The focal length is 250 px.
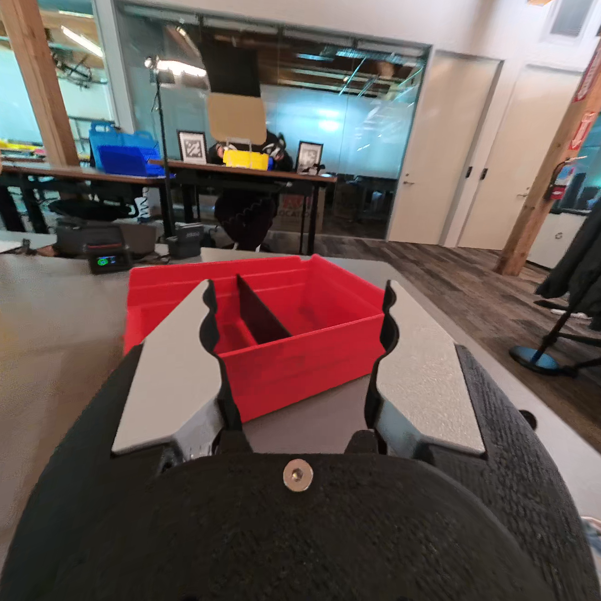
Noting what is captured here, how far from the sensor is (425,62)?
3181 millimetres

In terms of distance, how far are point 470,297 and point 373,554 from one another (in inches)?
109.68

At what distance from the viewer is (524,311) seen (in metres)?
2.167

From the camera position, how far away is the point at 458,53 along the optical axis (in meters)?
3.138

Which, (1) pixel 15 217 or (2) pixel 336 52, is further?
(2) pixel 336 52

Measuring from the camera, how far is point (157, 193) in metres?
3.606

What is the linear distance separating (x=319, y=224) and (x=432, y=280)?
208.1 cm

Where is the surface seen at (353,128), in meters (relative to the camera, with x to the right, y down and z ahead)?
(0.731, -2.378, 3.493)

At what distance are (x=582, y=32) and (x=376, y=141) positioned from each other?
2.613 m

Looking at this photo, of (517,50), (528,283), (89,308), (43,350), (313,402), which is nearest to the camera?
(313,402)

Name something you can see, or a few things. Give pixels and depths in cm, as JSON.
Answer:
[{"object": "red bin", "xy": [302, 367], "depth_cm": 24.5}, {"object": "lit green screen", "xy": [105, 261], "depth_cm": 52.8}]

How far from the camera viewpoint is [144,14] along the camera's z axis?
2.905 m

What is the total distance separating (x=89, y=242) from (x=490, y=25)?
485.9 cm

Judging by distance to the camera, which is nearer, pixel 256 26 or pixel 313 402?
pixel 313 402

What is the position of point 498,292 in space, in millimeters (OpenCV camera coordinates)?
(1981, -77, 2527)

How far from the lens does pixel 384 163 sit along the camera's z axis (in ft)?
12.174

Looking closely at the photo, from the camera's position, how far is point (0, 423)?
231 millimetres

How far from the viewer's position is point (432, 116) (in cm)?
344.7
